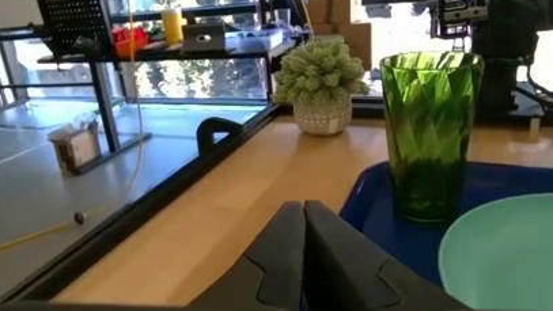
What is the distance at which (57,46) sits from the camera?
2.36 metres

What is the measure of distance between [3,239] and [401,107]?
2392mm

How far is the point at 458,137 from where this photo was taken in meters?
0.40

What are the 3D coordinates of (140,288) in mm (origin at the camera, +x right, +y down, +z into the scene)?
(-119, 116, 381)

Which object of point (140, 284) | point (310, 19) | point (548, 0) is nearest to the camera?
point (140, 284)

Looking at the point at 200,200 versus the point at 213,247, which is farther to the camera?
the point at 200,200

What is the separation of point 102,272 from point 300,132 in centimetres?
40.5

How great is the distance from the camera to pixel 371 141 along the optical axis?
2.170 feet

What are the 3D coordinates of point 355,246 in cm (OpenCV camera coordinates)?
(1.4, 1.6, 8.0)

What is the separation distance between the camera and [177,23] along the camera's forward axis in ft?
7.41

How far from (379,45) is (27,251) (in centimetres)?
243.4

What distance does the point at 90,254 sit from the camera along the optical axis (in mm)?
418

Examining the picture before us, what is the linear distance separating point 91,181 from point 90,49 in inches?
35.09

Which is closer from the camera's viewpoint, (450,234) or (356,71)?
(450,234)

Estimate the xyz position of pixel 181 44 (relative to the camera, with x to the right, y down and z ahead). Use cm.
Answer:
(-48.9, -57.1, 222.2)

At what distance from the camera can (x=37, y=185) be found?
2766 millimetres

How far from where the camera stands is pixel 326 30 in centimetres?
284.2

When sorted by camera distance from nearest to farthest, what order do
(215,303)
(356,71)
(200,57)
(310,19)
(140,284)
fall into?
(215,303)
(140,284)
(356,71)
(200,57)
(310,19)

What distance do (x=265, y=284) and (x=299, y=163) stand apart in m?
0.54

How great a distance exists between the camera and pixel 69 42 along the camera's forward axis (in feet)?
7.65

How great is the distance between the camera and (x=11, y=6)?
3.62 m

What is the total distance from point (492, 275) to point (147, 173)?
8.750 feet

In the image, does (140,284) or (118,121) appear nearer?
(140,284)
